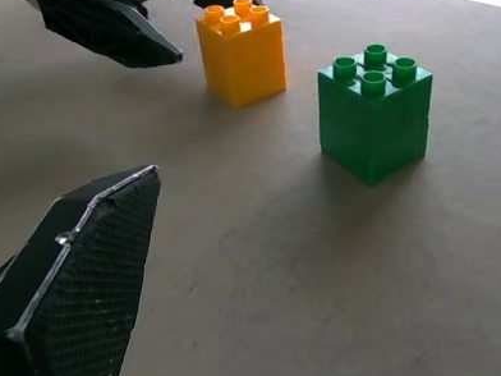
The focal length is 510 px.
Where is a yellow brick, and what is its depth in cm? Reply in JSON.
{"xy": [242, 35], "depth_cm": 23.4}
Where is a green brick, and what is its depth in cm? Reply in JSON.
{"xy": [375, 108], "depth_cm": 18.0}
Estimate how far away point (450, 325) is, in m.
0.141
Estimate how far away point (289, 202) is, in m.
0.189
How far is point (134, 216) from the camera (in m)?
0.088
